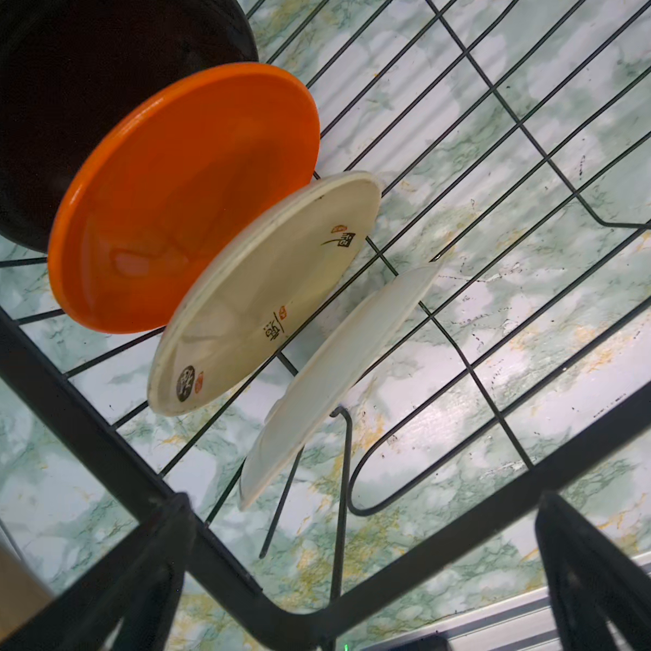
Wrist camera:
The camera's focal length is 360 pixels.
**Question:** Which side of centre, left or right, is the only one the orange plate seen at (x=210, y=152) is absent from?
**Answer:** Right

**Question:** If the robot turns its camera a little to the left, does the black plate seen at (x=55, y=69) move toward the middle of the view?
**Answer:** Yes

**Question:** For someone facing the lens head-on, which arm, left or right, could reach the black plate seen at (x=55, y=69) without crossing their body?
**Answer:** Right

